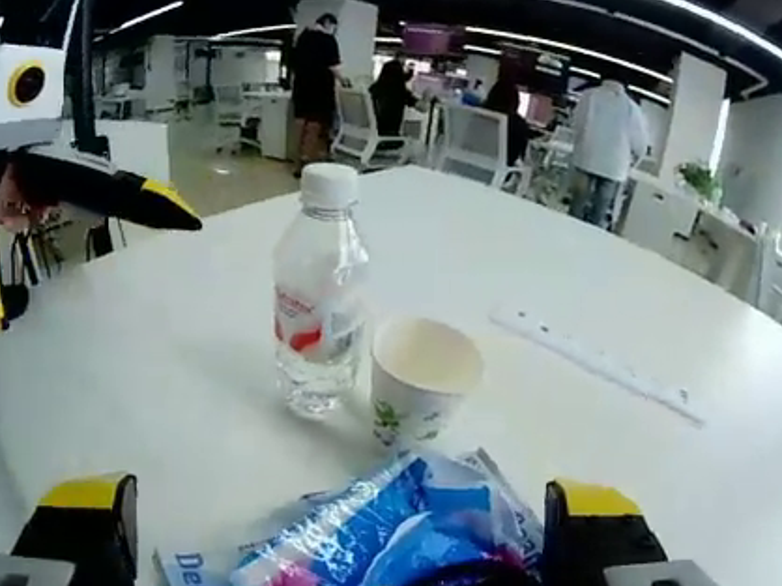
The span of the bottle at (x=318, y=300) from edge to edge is fifty-three millimetres.
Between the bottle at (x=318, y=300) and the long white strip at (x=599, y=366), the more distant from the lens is the long white strip.
